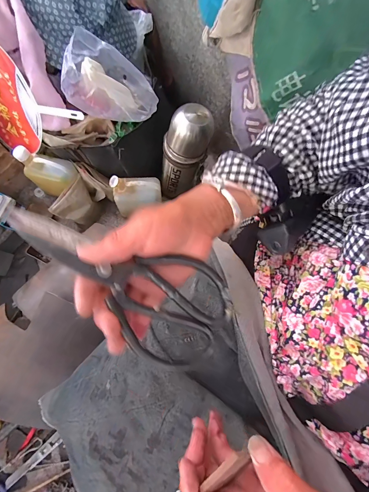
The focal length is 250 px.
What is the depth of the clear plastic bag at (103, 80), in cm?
49.4
